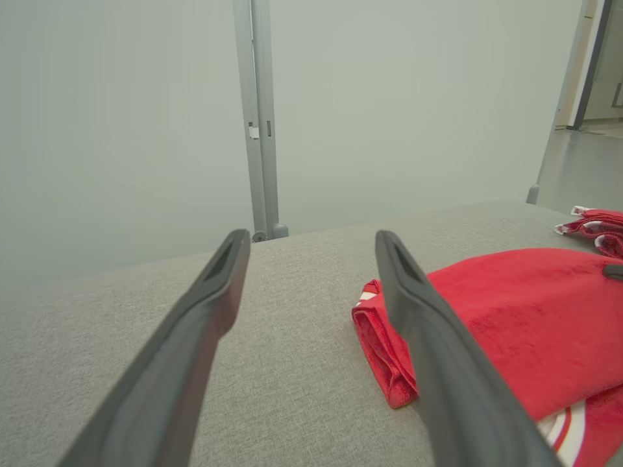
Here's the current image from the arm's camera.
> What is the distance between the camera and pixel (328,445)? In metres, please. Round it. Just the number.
0.21
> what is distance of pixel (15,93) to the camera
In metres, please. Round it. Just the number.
0.52
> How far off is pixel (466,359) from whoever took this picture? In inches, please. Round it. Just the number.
3
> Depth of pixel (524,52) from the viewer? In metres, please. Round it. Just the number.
0.90
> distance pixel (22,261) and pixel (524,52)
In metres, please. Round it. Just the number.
1.39
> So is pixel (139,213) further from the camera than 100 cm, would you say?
No.
